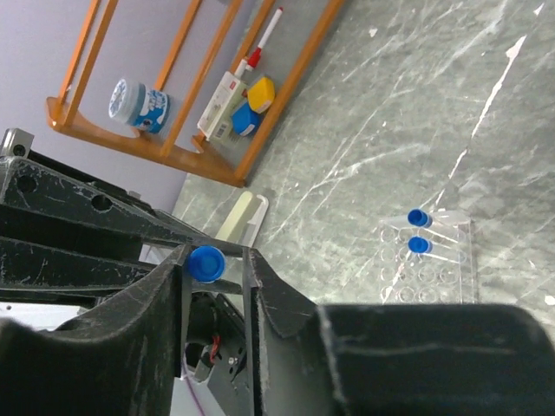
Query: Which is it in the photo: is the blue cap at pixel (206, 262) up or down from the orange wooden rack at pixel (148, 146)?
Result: down
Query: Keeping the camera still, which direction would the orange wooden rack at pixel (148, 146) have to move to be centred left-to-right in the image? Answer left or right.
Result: right
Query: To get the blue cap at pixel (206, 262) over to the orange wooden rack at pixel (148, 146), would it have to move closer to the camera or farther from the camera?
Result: farther
